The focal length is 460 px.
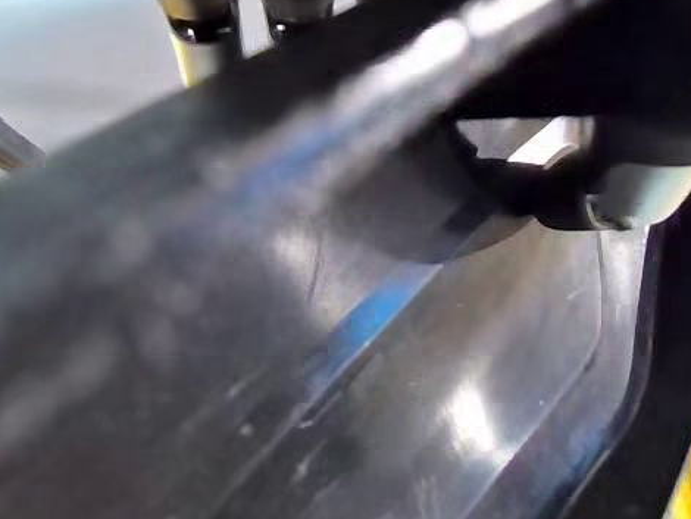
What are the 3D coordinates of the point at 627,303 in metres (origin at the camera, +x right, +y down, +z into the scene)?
(0.100, 0.016, 0.165)

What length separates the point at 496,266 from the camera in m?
0.131

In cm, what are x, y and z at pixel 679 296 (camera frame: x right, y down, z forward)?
(12.6, 1.4, 17.6)

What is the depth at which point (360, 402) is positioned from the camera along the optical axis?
10.8 cm

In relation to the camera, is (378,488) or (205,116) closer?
(205,116)

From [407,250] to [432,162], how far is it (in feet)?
0.074

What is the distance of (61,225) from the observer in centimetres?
7.9

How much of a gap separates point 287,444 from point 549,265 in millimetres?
92

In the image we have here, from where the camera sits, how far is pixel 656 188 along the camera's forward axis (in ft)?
0.231

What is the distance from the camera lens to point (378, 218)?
105 mm

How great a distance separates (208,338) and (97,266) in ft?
0.066

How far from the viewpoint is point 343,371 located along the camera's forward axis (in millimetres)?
104

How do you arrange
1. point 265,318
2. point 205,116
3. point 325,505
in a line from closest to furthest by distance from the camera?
point 205,116 → point 265,318 → point 325,505

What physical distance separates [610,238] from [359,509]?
11.3 centimetres

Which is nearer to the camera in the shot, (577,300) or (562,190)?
(562,190)

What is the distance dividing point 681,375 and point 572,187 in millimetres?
142

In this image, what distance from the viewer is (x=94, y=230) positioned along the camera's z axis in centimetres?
6.3

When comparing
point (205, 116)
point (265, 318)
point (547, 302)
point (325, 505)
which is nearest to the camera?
point (205, 116)

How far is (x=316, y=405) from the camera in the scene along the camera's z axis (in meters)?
0.100

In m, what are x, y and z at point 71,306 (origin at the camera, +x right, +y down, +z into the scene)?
(-0.048, 0.008, 0.079)

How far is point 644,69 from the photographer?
0.173ft

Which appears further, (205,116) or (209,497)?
(209,497)

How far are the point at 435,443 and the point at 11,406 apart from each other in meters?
0.095
